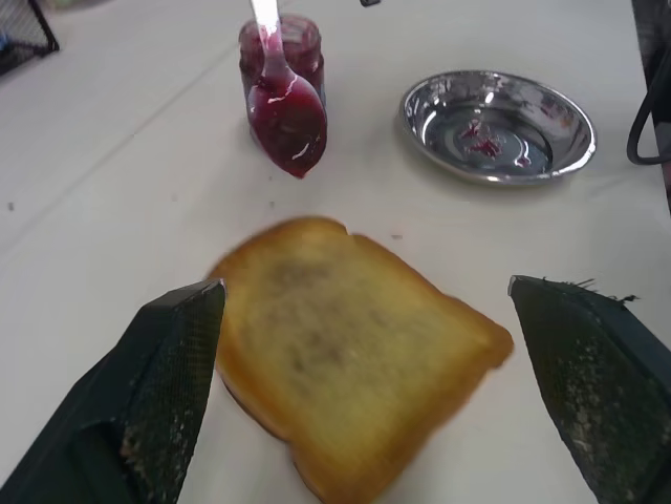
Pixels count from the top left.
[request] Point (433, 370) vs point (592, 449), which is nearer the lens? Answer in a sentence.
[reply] Comparing point (433, 370) and point (592, 449), the smaller distance from the camera belongs to point (592, 449).
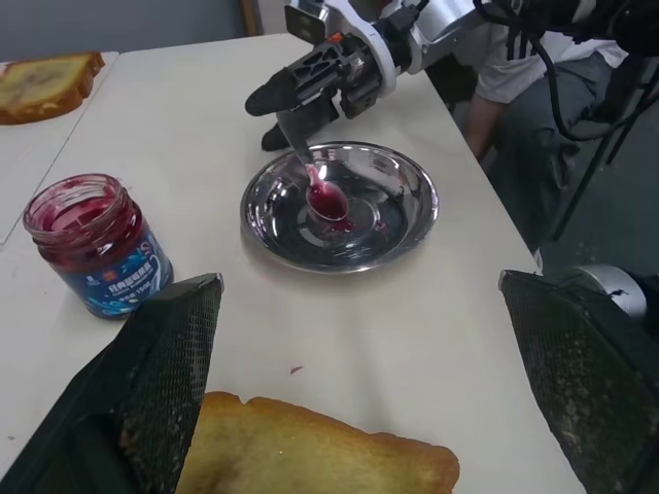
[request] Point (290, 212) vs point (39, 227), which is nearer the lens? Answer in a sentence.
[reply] Comparing point (290, 212) and point (39, 227), the smaller distance from the camera belongs to point (39, 227).
